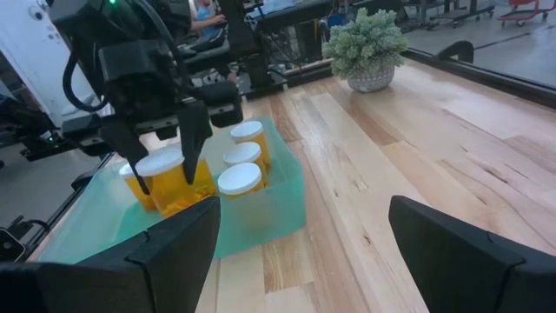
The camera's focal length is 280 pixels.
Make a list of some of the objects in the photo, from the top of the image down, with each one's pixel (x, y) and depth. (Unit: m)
- red cart: [519, 17]; 3.462 m
- potted green plant: [365, 51]; 0.488 m
- teal plastic bin: [107, 214]; 0.367 m

